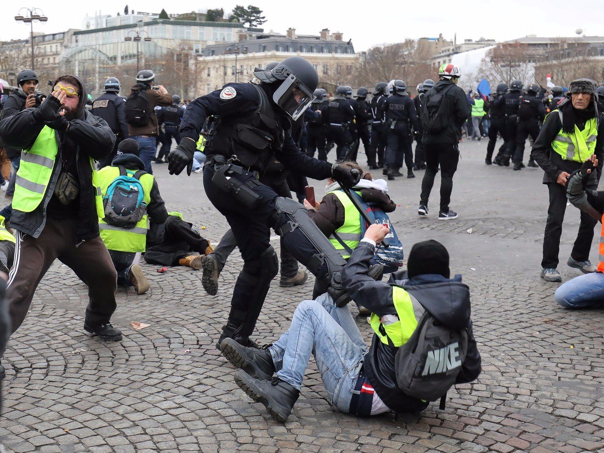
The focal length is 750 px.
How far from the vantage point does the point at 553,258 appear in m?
7.15

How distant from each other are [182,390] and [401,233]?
5.61 metres

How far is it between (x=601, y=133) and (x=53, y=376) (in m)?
5.49

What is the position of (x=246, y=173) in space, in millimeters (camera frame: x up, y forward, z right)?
(322, 4577, -343)

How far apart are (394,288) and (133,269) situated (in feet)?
11.6

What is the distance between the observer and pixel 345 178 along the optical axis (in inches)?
194

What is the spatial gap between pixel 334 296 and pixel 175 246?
425cm

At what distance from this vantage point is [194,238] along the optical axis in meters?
8.04

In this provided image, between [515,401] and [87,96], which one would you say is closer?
[515,401]

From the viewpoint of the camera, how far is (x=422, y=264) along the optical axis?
364cm

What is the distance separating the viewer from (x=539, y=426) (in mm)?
3909

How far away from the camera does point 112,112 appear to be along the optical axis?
36.4ft

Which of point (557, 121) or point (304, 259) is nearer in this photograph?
point (304, 259)

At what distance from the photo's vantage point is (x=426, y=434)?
3.82 meters

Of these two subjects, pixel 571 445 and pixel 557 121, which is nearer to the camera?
pixel 571 445

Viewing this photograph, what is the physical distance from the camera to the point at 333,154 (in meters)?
22.6

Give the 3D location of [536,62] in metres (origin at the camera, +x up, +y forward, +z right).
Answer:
(16.35, 74.35, 23.42)

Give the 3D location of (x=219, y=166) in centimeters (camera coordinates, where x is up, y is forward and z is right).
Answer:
(37, 459, -51)

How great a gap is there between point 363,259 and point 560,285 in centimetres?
374

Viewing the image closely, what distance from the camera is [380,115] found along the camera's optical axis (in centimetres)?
1614

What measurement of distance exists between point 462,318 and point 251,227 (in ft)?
5.53

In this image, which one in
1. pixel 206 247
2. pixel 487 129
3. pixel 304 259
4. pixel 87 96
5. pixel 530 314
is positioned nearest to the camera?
pixel 304 259

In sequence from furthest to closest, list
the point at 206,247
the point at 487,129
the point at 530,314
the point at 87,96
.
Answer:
the point at 487,129
the point at 206,247
the point at 530,314
the point at 87,96
